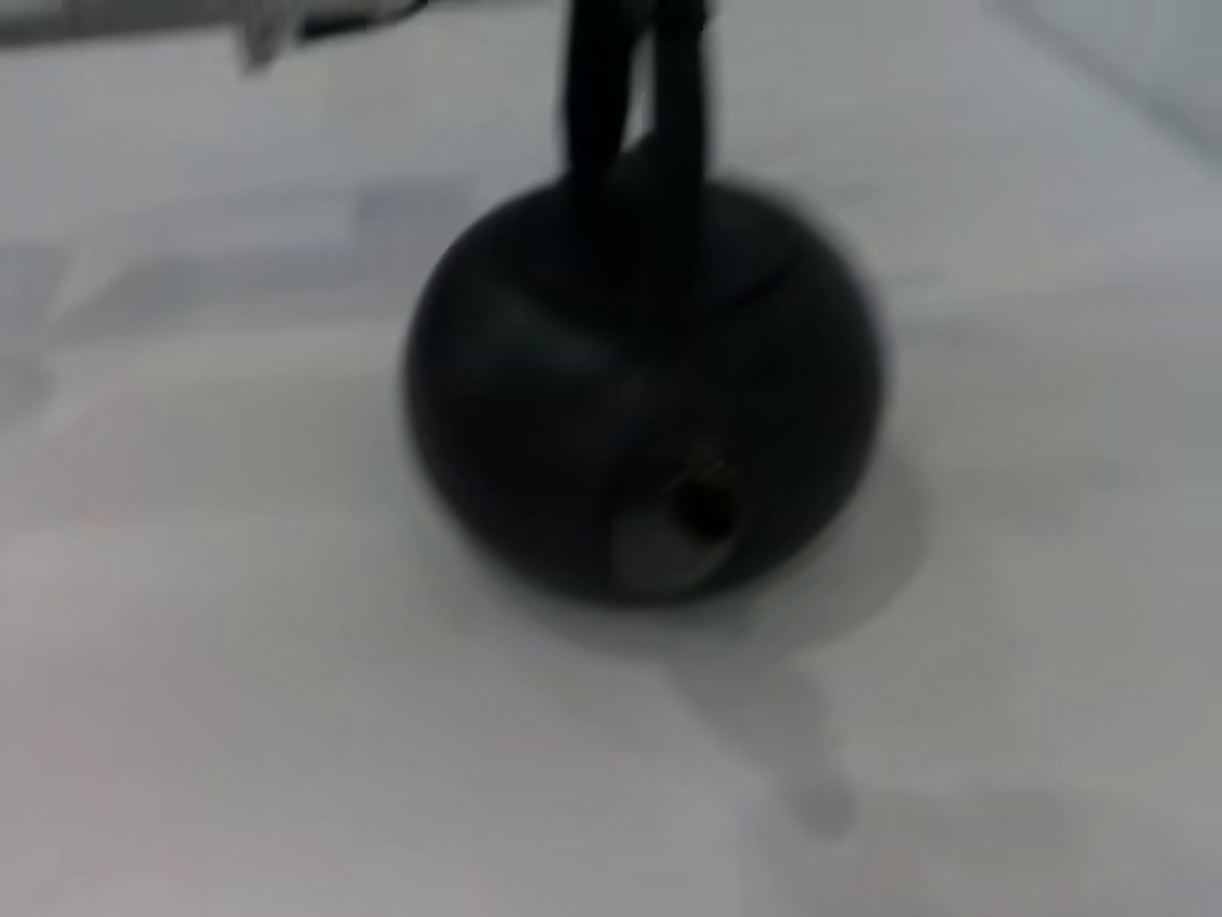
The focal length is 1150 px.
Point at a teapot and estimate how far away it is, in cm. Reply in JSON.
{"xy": [640, 413], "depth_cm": 26.3}
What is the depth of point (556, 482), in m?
0.27
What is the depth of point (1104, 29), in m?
0.58
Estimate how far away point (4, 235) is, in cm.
48.3
